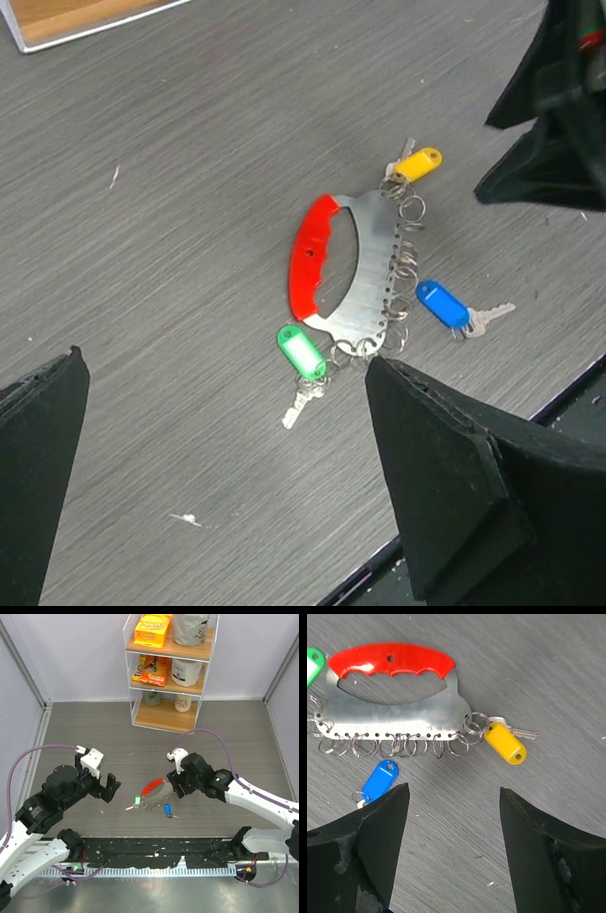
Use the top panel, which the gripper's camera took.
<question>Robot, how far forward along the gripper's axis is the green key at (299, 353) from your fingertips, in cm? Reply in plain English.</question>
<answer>Measured along the approach axis, the fingertips are short of the green key at (299, 353) by 14.0cm.</answer>
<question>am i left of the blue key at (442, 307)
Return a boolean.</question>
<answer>True</answer>
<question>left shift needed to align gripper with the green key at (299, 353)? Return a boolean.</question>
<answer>False</answer>
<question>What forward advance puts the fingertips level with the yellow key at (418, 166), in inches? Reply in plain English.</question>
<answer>Projected onto the approach axis, the distance from the fingertips to the yellow key at (418, 166) comes to 11.6in.</answer>
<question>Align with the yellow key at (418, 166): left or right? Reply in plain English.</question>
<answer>In the photo, the yellow key at (418, 166) is found to the right of the gripper.</answer>
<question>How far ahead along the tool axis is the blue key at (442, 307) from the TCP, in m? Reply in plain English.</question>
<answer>Counting only the direction the gripper points, the blue key at (442, 307) is ahead of the jaw tips by 0.176m.</answer>
